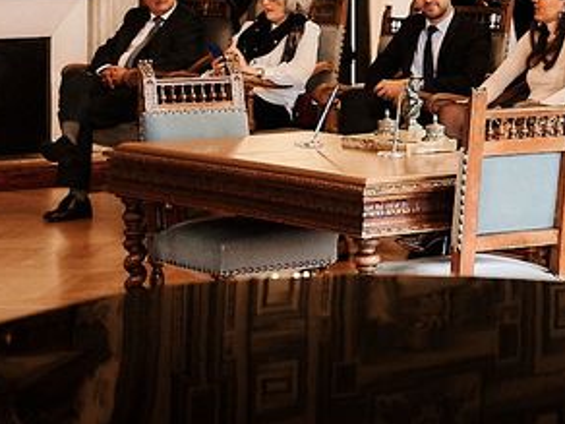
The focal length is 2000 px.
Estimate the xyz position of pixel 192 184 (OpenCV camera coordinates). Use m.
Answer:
(-0.28, -0.08, 6.19)

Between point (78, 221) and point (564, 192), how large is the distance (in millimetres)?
4487

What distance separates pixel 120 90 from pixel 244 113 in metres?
2.81

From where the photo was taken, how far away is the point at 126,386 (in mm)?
2313

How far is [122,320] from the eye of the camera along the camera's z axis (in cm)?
269

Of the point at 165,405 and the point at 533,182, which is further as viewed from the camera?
the point at 533,182

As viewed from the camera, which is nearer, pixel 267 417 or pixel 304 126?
pixel 267 417

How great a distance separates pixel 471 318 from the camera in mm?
2748

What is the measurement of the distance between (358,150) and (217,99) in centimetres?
82

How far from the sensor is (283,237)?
627cm

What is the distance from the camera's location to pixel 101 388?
2297 mm

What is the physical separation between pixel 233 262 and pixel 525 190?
1.07 meters

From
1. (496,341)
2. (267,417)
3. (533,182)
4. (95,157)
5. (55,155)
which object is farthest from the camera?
(95,157)

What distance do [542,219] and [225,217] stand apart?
1.35 metres

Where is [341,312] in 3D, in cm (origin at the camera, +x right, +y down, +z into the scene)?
(8, 14, 278)

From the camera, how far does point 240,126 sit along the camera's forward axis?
689 cm

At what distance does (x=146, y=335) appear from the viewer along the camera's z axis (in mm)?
2588

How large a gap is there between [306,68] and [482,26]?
1.28 m

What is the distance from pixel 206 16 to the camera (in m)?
10.8

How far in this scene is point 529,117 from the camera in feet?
17.9

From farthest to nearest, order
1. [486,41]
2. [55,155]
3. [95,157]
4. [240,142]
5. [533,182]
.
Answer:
[95,157] → [55,155] → [486,41] → [240,142] → [533,182]

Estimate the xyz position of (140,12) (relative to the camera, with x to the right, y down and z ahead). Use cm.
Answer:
(-70, -98, 994)

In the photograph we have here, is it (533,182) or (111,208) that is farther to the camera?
(111,208)
